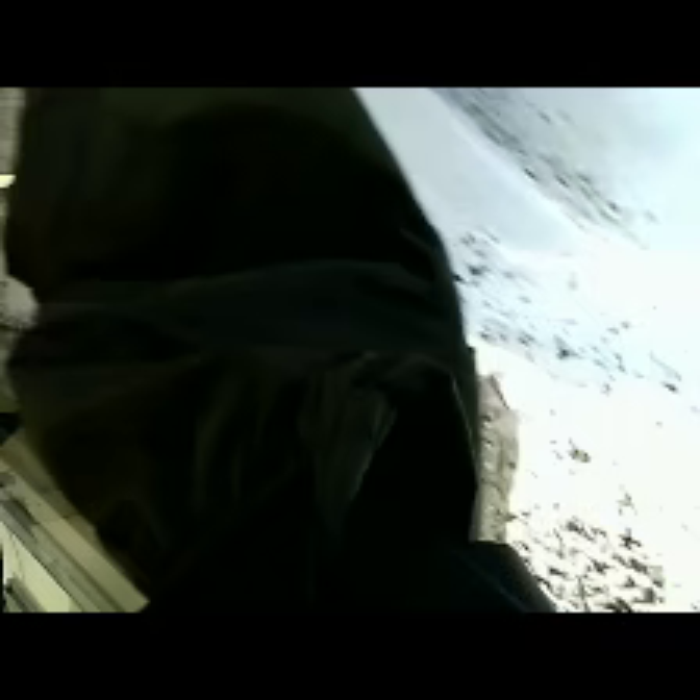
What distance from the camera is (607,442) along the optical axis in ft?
0.798

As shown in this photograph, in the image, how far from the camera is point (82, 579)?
58.9cm

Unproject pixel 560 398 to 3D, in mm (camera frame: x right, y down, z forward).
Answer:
(91, 3, 254)

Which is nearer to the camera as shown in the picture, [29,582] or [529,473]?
[529,473]

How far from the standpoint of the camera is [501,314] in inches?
10.53

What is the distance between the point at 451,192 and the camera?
27.5cm

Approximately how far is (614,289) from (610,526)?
0.262ft

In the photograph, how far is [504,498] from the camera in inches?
10.65

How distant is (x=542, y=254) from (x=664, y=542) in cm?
10.4

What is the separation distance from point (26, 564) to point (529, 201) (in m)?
0.585

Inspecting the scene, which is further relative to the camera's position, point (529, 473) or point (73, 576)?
point (73, 576)

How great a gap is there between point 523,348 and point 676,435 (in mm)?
60

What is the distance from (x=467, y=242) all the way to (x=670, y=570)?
0.134 m

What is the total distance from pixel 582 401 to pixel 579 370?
0.011 m

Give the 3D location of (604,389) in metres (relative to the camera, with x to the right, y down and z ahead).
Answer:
(0.101, 0.000, 0.242)

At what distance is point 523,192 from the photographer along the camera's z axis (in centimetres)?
25.3

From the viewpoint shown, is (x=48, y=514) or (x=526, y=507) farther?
(x=48, y=514)

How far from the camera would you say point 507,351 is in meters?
0.267

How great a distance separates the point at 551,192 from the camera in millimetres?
246

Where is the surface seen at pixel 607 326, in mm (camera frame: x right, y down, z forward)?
(100, -21, 238)

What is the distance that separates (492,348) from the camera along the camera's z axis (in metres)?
0.272
